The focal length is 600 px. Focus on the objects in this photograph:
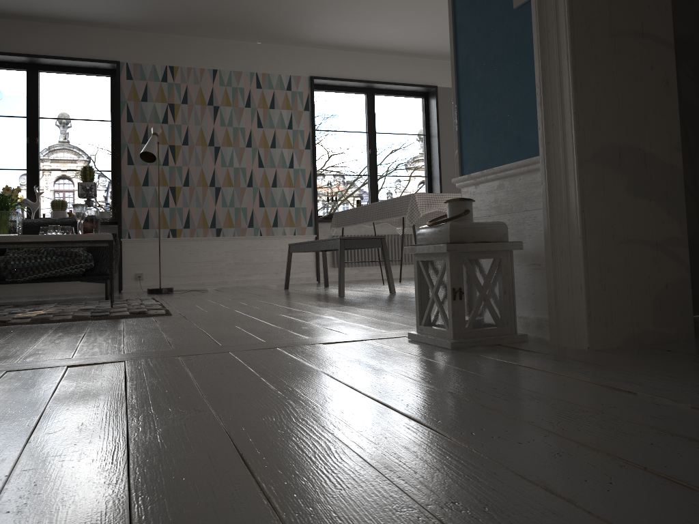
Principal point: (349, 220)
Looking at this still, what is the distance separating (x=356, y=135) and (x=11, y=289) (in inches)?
1410

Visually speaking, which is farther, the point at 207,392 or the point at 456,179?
the point at 456,179

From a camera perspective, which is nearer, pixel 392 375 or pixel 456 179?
pixel 392 375

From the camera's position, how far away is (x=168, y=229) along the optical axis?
6.97 meters

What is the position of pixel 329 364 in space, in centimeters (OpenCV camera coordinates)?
(-6, 39, 165)

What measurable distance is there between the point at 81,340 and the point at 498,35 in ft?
6.61

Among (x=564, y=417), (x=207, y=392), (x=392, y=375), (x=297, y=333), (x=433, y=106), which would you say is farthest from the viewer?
(x=433, y=106)

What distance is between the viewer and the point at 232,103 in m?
7.33

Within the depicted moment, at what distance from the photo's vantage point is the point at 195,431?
1040mm

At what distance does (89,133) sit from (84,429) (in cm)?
3788

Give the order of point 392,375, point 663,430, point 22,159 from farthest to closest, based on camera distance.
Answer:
point 22,159 → point 392,375 → point 663,430

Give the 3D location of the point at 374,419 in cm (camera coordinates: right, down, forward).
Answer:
(4, 36, 108)

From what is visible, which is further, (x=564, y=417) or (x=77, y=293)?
(x=77, y=293)

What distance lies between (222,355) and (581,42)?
1.45 meters

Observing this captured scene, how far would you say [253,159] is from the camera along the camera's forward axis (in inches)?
290

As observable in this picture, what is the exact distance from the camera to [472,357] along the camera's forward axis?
5.51 ft

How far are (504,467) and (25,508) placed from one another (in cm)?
61

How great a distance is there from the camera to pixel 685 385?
1.24 m

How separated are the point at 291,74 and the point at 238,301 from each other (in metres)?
4.04

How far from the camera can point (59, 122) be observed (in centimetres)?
3498

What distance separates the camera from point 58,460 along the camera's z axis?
910mm

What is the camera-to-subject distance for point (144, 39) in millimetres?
7022

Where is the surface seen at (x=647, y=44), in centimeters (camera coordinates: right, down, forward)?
(94, -56, 191)
